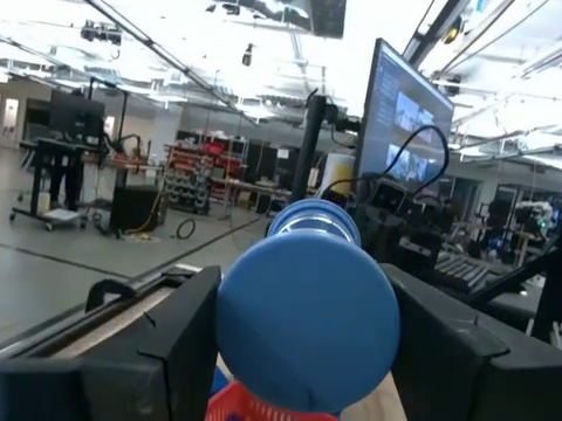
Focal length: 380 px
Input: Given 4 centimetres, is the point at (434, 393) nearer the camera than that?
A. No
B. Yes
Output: A.
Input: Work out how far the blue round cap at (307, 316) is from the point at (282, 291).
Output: 0.8 centimetres
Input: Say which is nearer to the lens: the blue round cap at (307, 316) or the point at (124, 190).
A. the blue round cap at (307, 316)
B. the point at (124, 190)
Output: A.
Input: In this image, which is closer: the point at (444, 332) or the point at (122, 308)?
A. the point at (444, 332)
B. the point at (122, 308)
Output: A.
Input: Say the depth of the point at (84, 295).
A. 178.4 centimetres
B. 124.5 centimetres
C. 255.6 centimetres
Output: C.
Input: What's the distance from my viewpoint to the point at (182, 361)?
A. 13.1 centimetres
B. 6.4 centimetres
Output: B.
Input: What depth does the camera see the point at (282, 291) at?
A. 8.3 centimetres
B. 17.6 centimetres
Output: A.
